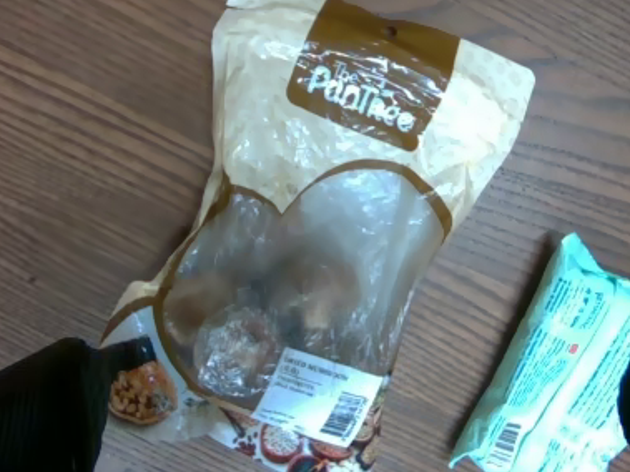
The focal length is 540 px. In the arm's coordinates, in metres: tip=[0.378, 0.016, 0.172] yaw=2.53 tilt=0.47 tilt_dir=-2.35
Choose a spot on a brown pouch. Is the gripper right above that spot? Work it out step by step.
Brown pouch: at (323, 196)
Spot straight below the gripper: (328, 258)
Gap right in the image ≈ -0.002 m
Gap up in the image ≈ 0.028 m
Image right, in the arm's axes = (cos(yaw), sin(yaw)) = (cos(2.53), sin(2.53)) = (-0.819, 0.574)
Image up, in the arm's axes = (-sin(yaw), cos(yaw)) = (-0.574, -0.819)
Move = gap right * image right + gap up * image up = -0.002 * (-0.819, 0.574) + 0.028 * (-0.574, -0.819) = (-0.014, -0.024) m
Target = tip + move = (0.378, 0.016) + (-0.014, -0.024) = (0.364, -0.008) m
Distance to move = sqrt((-0.014)^2 + (-0.024)^2) = 0.028 m
Lined up (within 0.02 m)? 0.028 >= 0.02, so no
